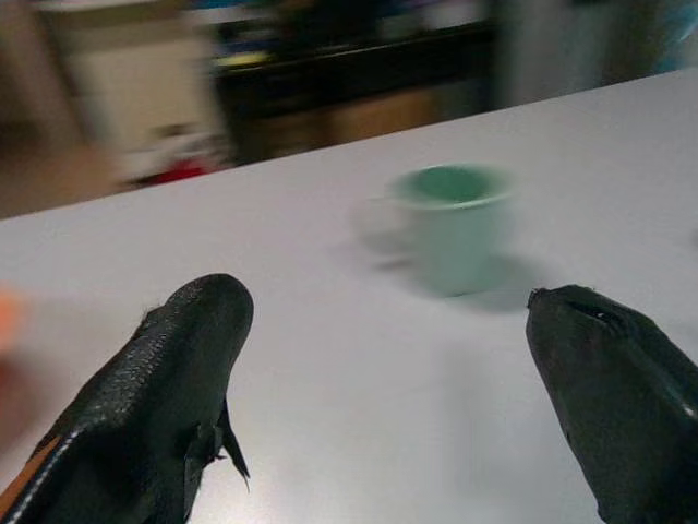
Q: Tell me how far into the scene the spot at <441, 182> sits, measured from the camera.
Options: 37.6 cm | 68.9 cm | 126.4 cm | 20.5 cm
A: 37.6 cm
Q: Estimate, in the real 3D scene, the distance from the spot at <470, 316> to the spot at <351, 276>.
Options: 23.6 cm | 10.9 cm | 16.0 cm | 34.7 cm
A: 10.9 cm
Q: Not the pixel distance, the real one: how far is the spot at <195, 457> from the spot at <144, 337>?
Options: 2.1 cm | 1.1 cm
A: 2.1 cm
